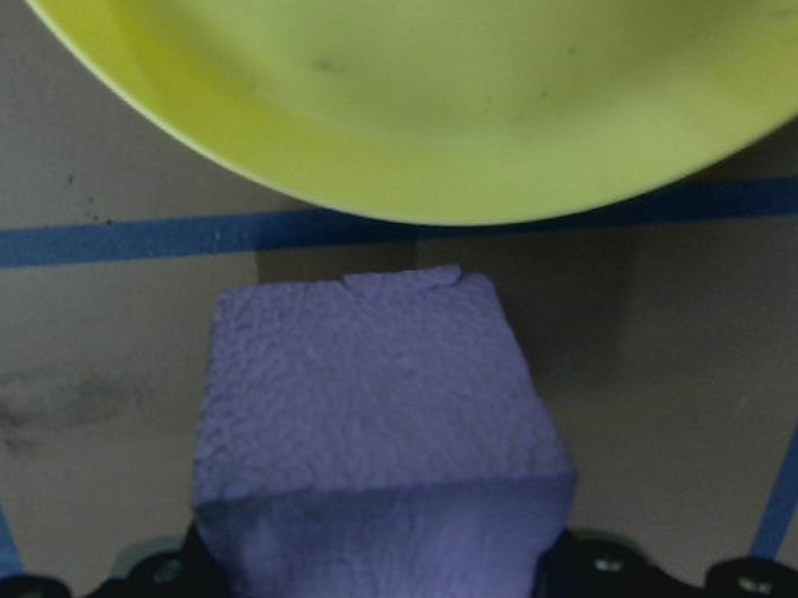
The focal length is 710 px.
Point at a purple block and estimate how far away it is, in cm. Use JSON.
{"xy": [375, 437], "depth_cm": 10.9}
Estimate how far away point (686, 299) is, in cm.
18.0
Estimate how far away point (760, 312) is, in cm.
18.3
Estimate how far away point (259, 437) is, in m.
0.11
